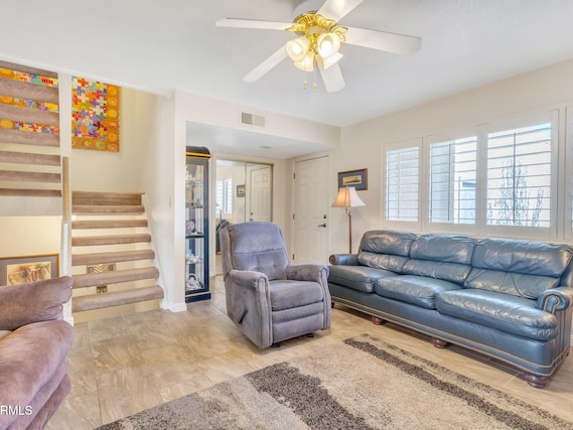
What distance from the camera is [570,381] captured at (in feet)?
6.75

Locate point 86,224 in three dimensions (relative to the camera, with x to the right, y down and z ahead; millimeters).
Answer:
(-2533, 115, 3734)

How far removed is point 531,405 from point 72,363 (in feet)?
10.1

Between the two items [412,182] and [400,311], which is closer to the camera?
[400,311]

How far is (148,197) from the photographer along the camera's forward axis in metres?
4.28

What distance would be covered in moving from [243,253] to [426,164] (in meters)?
2.49

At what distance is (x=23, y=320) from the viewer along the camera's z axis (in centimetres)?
166

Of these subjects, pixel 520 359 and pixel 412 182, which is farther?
pixel 412 182

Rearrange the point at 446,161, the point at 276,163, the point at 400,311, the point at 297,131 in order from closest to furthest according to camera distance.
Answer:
the point at 400,311
the point at 446,161
the point at 297,131
the point at 276,163

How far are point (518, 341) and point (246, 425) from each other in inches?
72.9

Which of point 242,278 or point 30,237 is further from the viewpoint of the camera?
point 30,237

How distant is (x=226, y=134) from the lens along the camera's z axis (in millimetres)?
3931

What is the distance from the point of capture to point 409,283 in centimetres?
272

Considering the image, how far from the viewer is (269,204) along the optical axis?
5.79 m

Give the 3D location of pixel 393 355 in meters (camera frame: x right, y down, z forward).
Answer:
(0.83, 1.10, 2.35)

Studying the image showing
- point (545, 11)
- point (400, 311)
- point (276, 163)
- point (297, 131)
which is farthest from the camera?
point (276, 163)

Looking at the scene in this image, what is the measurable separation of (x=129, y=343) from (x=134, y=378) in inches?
23.8

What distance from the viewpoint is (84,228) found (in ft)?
12.2

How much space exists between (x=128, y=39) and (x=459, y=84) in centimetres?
313

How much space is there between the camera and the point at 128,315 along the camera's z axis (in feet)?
10.6

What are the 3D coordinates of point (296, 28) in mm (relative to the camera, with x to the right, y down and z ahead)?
(58, -1096, 1760)

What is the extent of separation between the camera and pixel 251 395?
6.02ft

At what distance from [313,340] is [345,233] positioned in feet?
7.49
